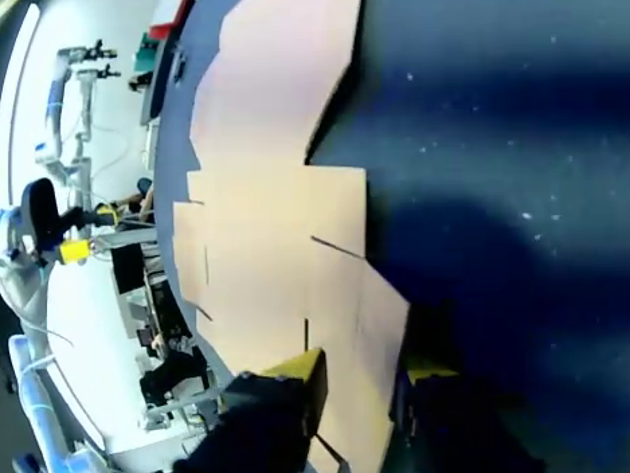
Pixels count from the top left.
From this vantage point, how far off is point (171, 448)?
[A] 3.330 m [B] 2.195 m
[A] 3.330 m
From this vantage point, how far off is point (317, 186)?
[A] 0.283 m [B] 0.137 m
[B] 0.137 m
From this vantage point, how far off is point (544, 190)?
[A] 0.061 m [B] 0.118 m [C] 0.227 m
[A] 0.061 m
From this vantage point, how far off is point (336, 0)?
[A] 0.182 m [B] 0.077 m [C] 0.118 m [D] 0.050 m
[C] 0.118 m
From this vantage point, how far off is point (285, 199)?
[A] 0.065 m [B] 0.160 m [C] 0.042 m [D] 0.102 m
[B] 0.160 m
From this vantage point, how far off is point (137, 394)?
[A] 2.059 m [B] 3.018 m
[B] 3.018 m
